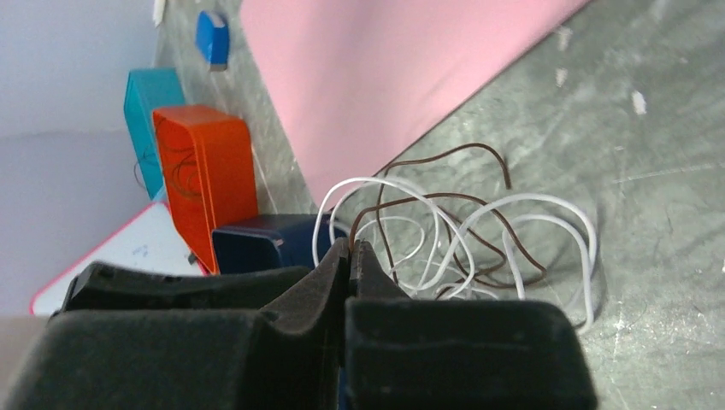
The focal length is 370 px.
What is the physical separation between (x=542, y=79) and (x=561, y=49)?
14mm

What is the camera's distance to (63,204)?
0.735m

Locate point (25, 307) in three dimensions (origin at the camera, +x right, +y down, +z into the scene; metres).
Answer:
(-0.616, 0.188, 0.658)

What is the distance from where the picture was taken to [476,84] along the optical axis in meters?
0.187

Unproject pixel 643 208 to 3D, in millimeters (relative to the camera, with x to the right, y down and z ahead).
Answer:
(109, 2, 146)

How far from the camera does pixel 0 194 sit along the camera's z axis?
0.689 metres

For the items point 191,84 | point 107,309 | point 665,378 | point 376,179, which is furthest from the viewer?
point 191,84

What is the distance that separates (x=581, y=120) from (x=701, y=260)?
0.224ft

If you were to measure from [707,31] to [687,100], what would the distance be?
0.022m

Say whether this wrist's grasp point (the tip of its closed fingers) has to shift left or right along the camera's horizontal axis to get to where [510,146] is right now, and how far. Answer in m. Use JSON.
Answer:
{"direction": "right", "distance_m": 0.076}

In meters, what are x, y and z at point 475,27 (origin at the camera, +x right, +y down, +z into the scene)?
(0.052, -0.086, 0.181)

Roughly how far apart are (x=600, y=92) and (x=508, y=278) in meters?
0.103

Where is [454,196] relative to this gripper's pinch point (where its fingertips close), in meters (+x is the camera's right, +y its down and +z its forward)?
(0.056, -0.022, 0.068)

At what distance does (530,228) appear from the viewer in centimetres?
18.5

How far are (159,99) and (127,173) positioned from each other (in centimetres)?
36.0

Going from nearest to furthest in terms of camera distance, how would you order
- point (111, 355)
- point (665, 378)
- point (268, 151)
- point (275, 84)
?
point (111, 355)
point (665, 378)
point (275, 84)
point (268, 151)

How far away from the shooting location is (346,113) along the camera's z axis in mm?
272

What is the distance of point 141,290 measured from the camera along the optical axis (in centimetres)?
19.9

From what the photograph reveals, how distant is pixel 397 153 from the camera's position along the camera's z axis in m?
0.243

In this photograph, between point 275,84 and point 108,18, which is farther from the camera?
point 108,18

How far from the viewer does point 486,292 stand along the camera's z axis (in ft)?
0.701

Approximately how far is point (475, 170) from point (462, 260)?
0.187 ft

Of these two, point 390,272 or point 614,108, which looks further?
point 390,272

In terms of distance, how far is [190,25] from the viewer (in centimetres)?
47.6

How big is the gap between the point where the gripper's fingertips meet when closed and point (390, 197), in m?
0.115

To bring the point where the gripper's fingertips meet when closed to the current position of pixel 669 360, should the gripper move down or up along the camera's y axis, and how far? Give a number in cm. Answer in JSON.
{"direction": "down", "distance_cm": 4.6}

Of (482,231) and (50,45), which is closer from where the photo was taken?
(482,231)
